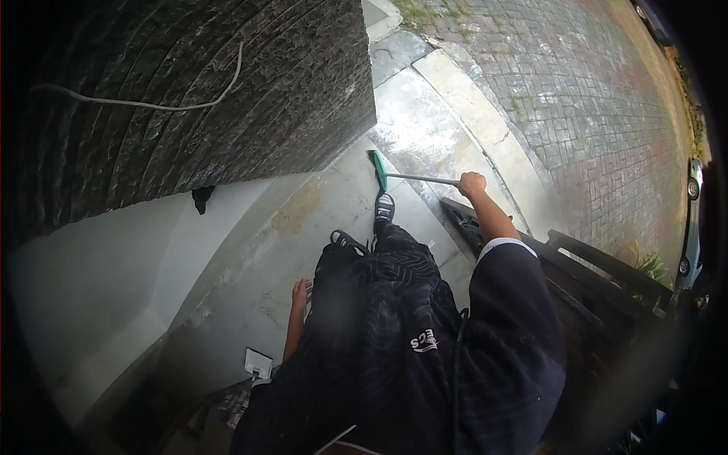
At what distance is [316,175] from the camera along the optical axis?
1.338 meters

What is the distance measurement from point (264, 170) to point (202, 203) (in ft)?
1.214

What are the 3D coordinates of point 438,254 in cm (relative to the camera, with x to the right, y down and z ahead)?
(48.9, 21.0, 141.3)

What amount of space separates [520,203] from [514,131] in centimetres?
54.2

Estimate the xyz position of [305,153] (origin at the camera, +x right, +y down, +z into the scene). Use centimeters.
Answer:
(-20.1, -24.3, 79.9)

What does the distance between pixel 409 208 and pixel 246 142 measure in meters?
1.103

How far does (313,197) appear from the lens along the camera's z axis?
133.9cm

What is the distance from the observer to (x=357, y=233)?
55.90 inches

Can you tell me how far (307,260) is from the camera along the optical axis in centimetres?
142.1

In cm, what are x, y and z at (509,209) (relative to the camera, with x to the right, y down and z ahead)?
(105.2, -8.5, 142.2)

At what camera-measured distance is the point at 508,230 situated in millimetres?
383

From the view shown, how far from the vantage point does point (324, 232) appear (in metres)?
1.379

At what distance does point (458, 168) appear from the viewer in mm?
1371

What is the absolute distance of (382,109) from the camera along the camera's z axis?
4.295ft

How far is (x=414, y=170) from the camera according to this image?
134.8cm
